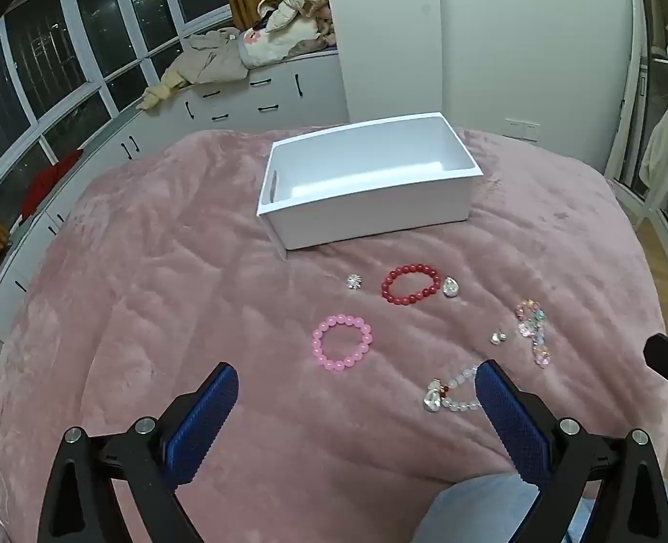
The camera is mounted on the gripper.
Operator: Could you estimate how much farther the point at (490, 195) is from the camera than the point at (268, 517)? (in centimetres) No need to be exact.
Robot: 20
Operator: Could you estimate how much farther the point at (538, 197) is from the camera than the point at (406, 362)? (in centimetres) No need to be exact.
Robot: 9
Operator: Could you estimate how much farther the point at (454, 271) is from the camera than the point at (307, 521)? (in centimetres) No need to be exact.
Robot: 14
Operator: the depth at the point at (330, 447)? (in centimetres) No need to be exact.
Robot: 27
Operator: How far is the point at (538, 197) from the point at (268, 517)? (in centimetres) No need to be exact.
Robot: 60
